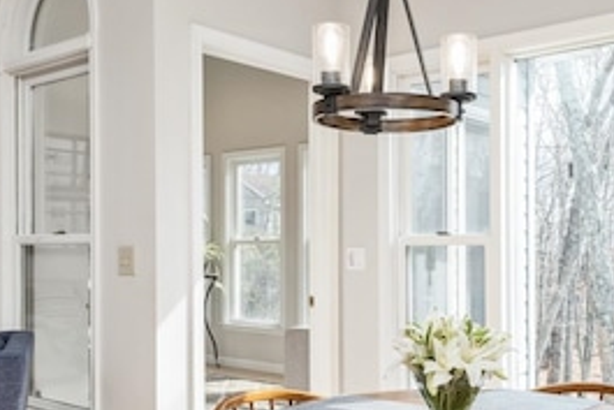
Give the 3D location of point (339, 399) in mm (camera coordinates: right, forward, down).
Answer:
(112, 2490, 648)

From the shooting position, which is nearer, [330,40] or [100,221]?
[330,40]

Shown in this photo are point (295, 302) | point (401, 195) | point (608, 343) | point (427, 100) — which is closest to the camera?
point (427, 100)

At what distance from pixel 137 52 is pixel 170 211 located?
685 millimetres

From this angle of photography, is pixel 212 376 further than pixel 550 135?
Yes

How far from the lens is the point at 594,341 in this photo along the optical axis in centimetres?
307

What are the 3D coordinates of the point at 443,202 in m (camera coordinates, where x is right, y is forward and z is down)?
(0.67, 3.68, -0.01)

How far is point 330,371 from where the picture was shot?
3943 millimetres

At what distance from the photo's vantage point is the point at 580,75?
3.22m

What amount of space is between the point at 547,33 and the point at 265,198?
4.00 m

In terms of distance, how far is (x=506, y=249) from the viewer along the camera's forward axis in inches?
131

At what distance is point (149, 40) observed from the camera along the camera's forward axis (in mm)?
3343

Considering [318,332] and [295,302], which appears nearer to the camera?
[318,332]

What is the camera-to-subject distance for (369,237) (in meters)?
3.88

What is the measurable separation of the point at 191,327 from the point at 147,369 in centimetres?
25

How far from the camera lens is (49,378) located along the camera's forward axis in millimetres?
4011

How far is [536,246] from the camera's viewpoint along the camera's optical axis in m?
3.32

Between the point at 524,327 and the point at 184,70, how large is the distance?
186 centimetres

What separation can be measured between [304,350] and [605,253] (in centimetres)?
210

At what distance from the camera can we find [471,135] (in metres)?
3.59

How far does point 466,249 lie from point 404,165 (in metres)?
0.55

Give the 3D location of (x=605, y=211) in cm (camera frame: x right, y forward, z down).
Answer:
(126, 309, 3)

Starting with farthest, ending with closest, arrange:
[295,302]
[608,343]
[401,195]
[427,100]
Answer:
[295,302] → [401,195] → [608,343] → [427,100]
